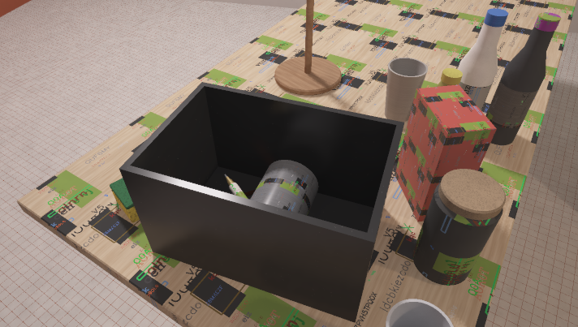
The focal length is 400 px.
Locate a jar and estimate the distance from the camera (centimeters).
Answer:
(458, 225), 46.0 centimeters

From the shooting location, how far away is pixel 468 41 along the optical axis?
1.047 meters

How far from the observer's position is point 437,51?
3.317ft

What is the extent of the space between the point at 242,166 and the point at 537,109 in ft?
2.013

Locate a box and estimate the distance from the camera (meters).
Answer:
(440, 142), 0.523 meters

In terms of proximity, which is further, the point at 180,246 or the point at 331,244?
the point at 180,246

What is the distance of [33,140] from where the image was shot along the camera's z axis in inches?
74.88

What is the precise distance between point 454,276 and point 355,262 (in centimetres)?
17.9

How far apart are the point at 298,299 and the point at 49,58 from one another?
264.2 cm

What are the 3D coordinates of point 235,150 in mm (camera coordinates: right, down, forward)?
(-89, -21, 663)

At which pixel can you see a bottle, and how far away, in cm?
(521, 81), 66.2 cm

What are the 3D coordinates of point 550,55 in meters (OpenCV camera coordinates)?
(0.634, -0.262, 0.992)

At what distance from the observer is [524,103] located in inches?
27.05

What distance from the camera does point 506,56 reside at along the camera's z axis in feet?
3.249

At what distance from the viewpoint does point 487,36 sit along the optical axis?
641 mm

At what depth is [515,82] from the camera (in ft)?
2.193

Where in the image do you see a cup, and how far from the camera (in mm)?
[403,87], 738 mm

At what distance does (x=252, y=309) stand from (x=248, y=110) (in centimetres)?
27.8

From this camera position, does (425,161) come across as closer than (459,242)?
No

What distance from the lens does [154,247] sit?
1.872 feet
